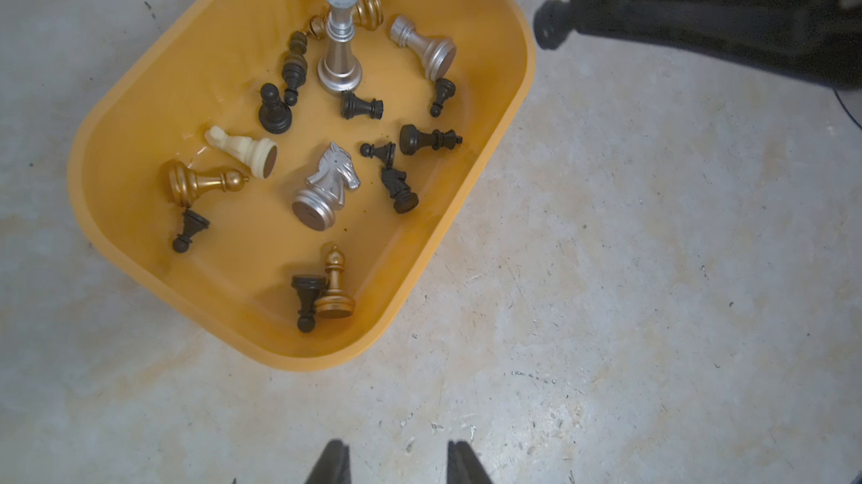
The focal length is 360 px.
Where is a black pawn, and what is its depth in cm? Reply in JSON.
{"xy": [196, 222], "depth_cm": 21.0}
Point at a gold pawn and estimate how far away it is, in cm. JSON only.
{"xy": [335, 306], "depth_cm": 20.7}
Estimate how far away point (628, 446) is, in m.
0.257
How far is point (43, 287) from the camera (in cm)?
20.1
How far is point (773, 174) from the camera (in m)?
0.333
